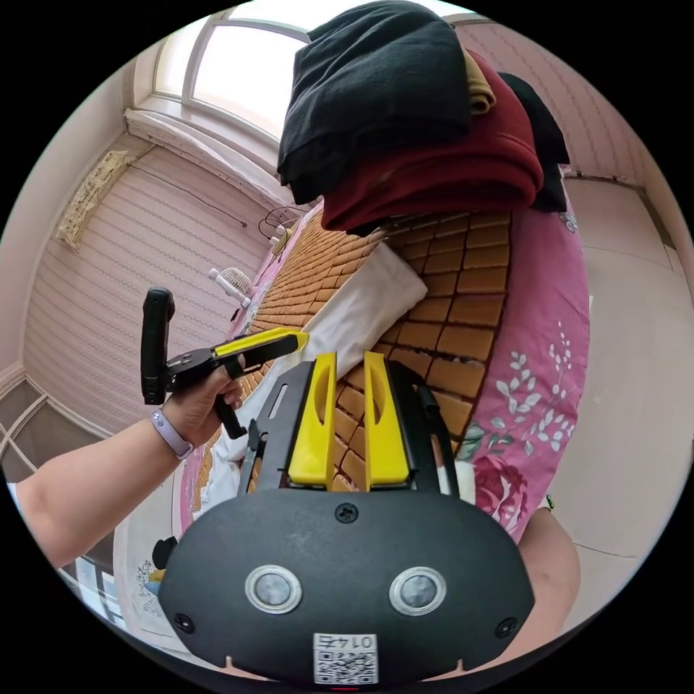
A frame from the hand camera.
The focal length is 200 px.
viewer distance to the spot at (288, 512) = 4 centimetres
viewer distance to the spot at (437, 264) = 16 centimetres
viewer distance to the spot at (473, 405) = 10 centimetres
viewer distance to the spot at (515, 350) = 9 centimetres
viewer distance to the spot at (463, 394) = 11 centimetres
